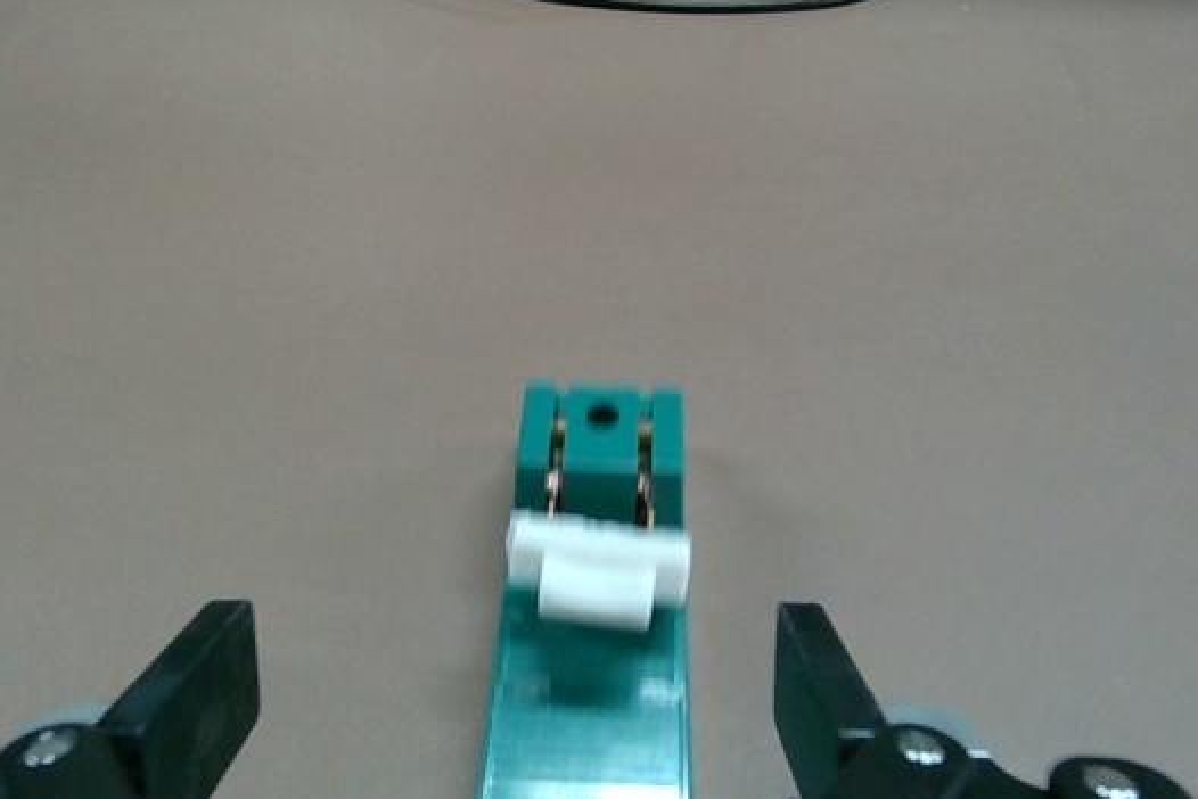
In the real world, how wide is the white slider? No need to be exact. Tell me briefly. To grasp the white slider, the gripper must open about 2cm.
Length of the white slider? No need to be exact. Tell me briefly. The real-world length of the white slider comes to approximately 4cm.
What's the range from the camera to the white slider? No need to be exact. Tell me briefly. The estimated depth of the white slider from the camera is 18cm.
